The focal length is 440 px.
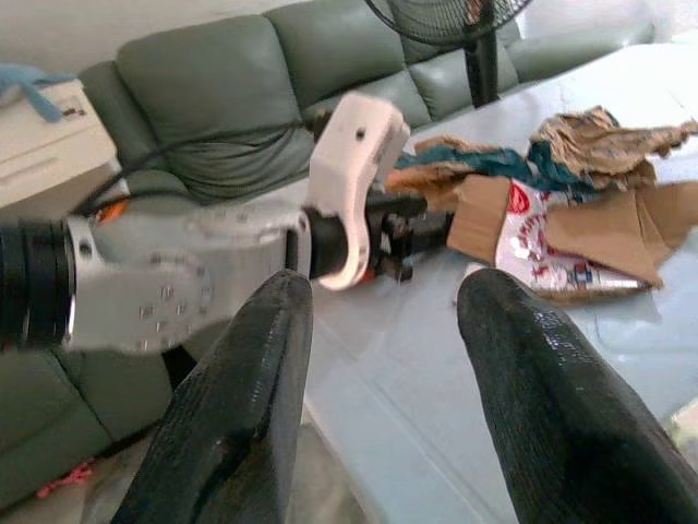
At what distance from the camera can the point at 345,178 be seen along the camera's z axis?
26.6cm

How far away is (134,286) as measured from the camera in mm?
189

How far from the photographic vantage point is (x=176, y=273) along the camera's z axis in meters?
0.20

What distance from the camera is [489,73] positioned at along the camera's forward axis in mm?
862

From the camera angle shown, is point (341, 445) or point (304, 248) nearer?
point (341, 445)

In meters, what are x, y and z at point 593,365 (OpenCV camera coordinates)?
(0.035, 0.015, 0.063)

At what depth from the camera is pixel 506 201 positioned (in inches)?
12.35

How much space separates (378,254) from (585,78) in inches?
20.86

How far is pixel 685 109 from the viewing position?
0.43m

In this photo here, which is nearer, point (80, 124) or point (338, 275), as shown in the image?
point (338, 275)

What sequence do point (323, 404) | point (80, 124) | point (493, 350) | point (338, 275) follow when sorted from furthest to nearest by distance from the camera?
1. point (80, 124)
2. point (338, 275)
3. point (323, 404)
4. point (493, 350)

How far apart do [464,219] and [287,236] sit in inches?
5.17

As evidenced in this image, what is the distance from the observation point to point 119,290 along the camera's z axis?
186 mm

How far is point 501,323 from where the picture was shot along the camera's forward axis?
78mm

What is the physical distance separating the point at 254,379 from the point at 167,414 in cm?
1.3

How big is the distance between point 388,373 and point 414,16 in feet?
2.62

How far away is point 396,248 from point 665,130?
21.1cm

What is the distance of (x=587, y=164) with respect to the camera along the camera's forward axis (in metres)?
0.31

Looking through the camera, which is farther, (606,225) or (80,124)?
(80,124)

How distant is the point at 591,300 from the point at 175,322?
0.21 m

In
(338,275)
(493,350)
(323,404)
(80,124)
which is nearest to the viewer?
(493,350)

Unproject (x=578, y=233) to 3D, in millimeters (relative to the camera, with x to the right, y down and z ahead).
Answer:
(142, -16, 271)

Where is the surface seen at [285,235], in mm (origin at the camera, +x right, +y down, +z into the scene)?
(-35, -13, 241)
